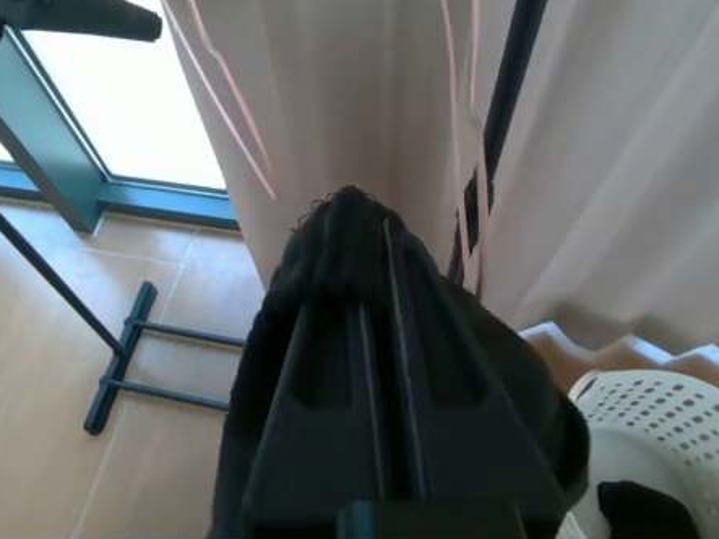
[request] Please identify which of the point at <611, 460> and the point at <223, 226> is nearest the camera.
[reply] point at <611, 460>
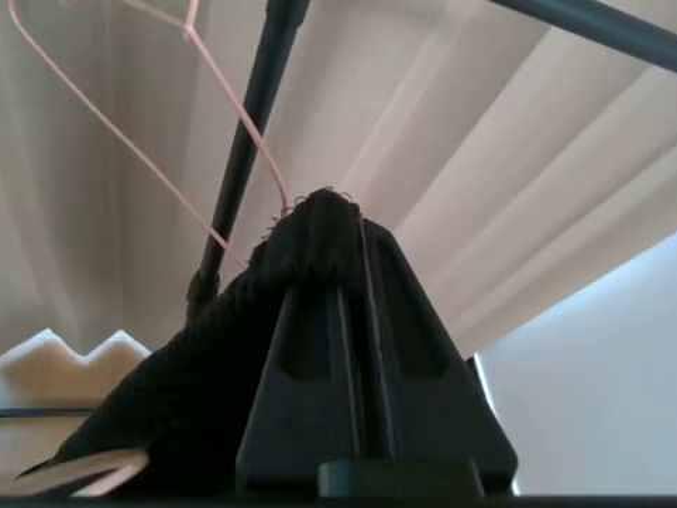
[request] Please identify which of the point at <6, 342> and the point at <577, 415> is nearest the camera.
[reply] point at <6, 342>
